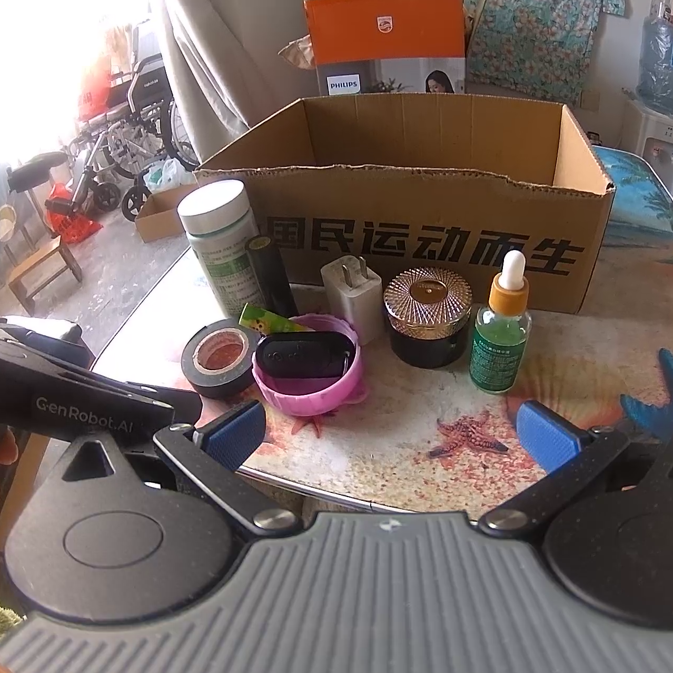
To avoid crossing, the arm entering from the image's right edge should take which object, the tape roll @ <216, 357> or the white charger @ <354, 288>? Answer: the white charger
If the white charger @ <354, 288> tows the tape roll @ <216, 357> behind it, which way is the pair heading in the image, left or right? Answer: right
